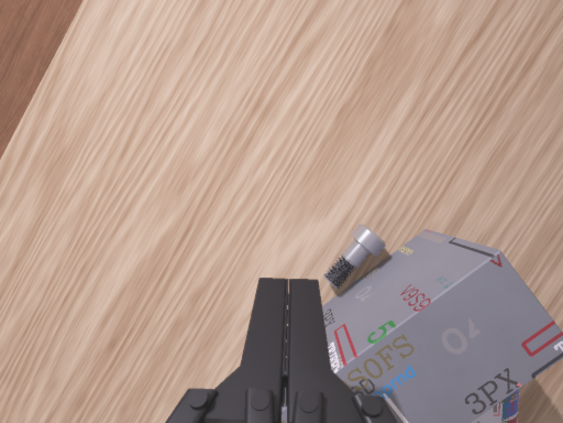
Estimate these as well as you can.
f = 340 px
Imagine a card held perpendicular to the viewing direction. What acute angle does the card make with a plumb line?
86°
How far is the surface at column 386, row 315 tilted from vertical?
0°
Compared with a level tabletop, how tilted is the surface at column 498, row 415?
6°
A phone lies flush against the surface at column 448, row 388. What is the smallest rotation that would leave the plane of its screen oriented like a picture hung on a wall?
90°
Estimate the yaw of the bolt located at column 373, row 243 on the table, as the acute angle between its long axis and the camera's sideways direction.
49°
